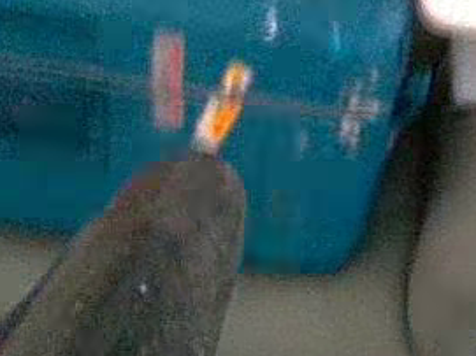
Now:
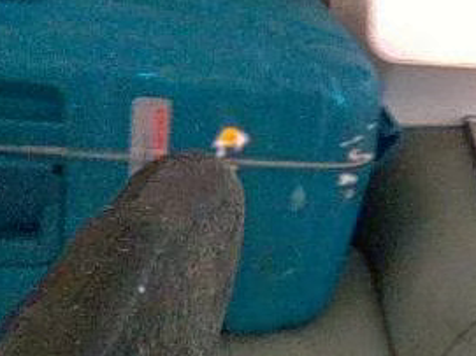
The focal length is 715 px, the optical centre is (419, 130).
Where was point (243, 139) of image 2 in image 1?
[247, 79]
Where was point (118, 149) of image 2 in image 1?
[141, 76]
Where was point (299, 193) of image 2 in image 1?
[302, 138]
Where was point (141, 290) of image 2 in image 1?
on the gripper
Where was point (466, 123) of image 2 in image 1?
out of view
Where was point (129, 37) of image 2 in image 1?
out of view
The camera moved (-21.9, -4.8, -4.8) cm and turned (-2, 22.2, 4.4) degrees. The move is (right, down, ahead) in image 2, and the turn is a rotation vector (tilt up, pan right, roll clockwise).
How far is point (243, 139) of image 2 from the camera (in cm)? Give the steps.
In image 1: (247, 79)
Lens distortion: small
Without the rotation = (247, 79) rotated by (2, -22.2, -4.4) degrees = (-102, 69)
Parallax in x = -102 - 243 = -345 px
Pixels from centre = -102 - 419 = -521 px
Depth = (focal length * move right - pixels from centre * move ahead) / parallax = (715 * (-21.9) - (-521) * (-4.8)) / (-345) = (-15658.5 - 2500.8) / (-345) = -18159.3 / (-345) = 52.6 cm
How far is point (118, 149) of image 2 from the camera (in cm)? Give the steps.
In image 1: (141, 76)
Lens distortion: small
Without the rotation = (141, 76) rotated by (2, -22.2, -4.4) degrees = (-266, 72)
Parallax in x = -266 - 118 = -384 px
Pixels from centre = -266 - 419 = -685 px
Depth = (focal length * move right - pixels from centre * move ahead) / parallax = (715 * (-21.9) - (-685) * (-4.8)) / (-384) = (-15658.5 - 3288) / (-384) = -18946.5 / (-384) = 49.3 cm
